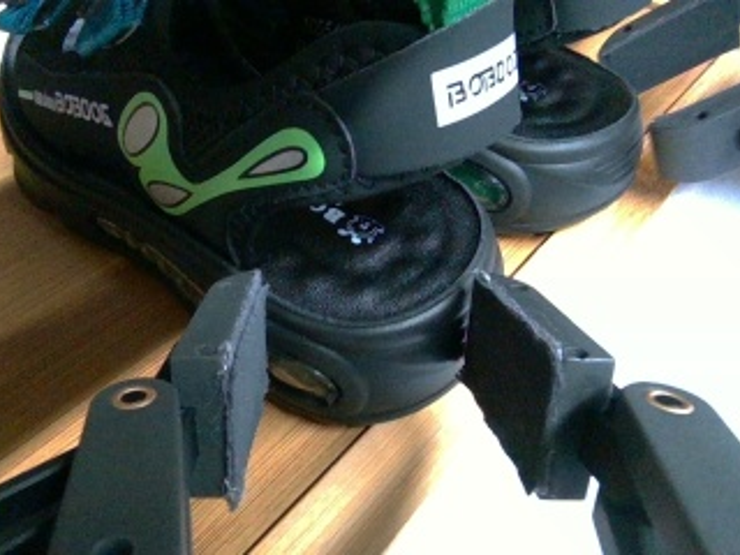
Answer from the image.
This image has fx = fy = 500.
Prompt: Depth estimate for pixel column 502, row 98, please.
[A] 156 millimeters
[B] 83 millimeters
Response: [B]

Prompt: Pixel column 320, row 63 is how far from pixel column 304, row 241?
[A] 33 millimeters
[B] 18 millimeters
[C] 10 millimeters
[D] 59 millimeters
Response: [A]

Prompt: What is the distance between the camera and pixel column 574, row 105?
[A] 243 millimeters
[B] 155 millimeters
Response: [B]

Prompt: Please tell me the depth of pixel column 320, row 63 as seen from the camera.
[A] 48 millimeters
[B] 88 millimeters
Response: [B]

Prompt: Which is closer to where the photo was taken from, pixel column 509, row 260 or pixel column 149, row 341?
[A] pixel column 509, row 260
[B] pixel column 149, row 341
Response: [B]

